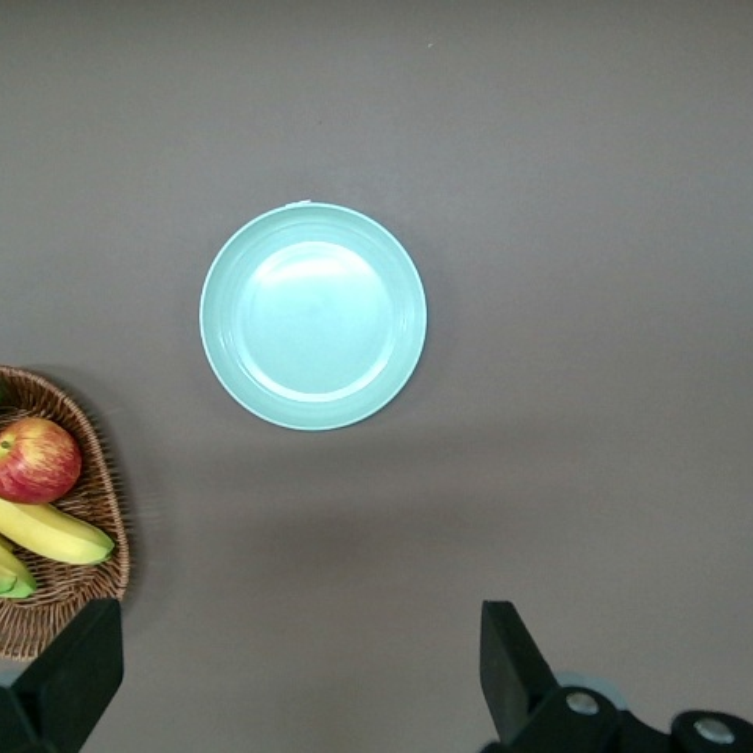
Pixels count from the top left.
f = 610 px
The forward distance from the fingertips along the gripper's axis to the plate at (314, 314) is 39 cm.
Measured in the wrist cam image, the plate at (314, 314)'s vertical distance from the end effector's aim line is 9 cm up.
